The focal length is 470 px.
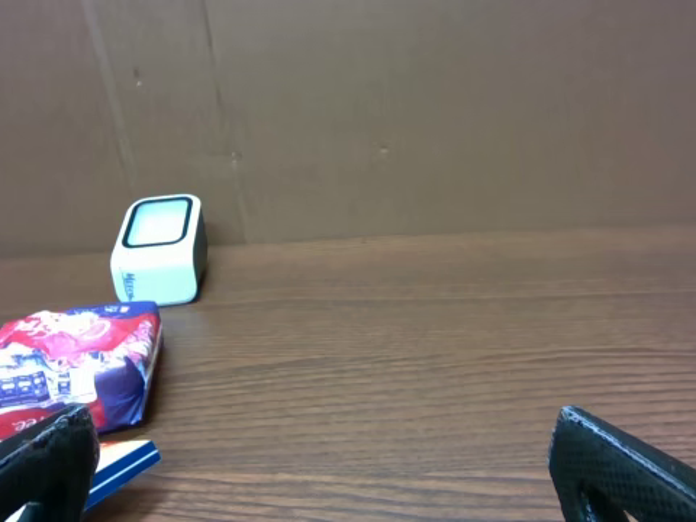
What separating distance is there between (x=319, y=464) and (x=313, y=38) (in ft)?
1.49

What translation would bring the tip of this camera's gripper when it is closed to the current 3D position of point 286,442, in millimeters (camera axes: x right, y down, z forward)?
(-37, 92, 229)

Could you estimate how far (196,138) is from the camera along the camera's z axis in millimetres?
590

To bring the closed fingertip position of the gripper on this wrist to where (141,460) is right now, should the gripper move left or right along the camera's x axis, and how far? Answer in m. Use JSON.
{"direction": "left", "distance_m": 0.114}

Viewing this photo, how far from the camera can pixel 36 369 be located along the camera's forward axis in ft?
0.98

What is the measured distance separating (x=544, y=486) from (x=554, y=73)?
17.83 inches

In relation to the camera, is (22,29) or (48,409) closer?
(48,409)

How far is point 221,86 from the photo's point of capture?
562mm

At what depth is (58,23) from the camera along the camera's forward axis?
20.97 inches

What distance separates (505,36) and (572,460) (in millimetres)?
545

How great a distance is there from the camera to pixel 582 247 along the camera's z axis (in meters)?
0.57

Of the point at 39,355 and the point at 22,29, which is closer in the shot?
the point at 39,355

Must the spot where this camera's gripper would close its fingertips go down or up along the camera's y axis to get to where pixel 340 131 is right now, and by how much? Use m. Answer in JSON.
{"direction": "up", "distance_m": 0.195}

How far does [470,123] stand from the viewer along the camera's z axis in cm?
57.5

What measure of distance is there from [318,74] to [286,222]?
0.19m

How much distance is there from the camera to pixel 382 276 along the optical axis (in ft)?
1.75

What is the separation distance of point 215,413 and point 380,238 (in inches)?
13.73

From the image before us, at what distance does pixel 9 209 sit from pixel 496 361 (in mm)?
672

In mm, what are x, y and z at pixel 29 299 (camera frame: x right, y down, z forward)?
(-383, 46, 540)

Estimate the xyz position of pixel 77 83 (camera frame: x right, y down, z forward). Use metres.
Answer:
(-0.337, -0.221, 0.562)

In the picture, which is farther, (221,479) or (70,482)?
(221,479)

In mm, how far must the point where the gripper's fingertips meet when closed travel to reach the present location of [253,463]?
244

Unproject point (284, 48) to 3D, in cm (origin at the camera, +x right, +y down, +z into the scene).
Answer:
(-7.4, -24.8, 54.2)

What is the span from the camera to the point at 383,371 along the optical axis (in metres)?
0.39

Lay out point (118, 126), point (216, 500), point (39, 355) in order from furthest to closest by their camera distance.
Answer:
1. point (118, 126)
2. point (39, 355)
3. point (216, 500)

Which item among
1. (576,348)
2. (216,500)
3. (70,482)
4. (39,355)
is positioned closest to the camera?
(70,482)

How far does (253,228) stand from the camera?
2.105ft
